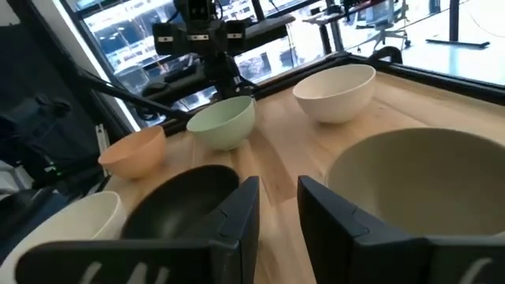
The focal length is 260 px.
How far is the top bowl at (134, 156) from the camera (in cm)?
51.6
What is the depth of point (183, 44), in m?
0.567
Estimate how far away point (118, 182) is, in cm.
59.6
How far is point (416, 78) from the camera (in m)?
0.524
